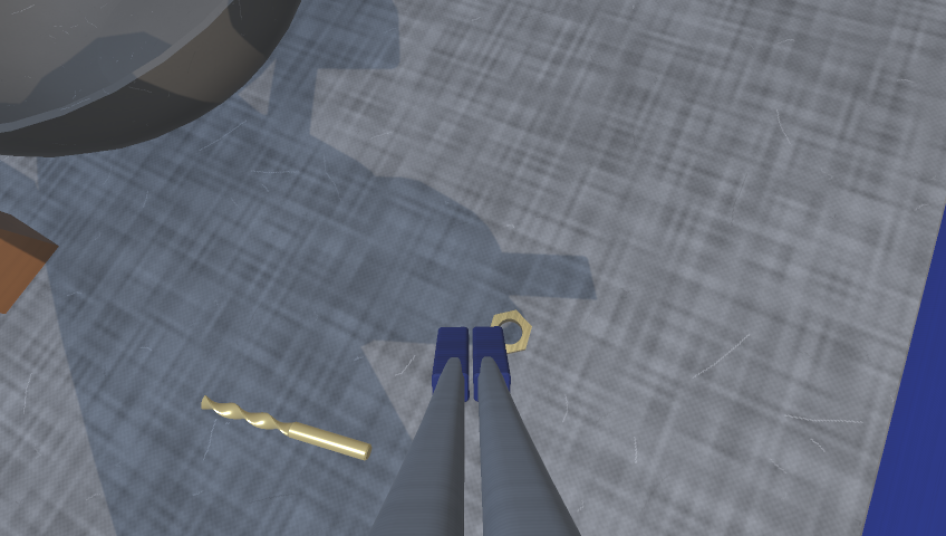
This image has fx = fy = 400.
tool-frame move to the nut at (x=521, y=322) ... 0.017 m to the right; 0.002 m up; 0.007 m forward
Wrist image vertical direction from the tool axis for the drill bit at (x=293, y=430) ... down
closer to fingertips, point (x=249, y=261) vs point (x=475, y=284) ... point (x=475, y=284)
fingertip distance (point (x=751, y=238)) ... 0.101 m
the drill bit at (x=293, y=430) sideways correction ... 0.057 m to the left
